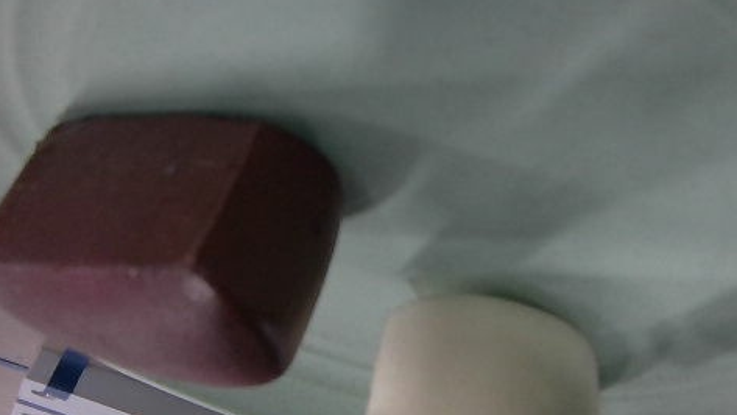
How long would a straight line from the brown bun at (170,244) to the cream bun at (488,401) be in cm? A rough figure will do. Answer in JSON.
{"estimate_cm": 7}

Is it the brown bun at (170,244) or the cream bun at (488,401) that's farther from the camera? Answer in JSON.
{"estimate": "cream bun"}

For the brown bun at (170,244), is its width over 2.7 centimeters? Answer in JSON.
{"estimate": true}

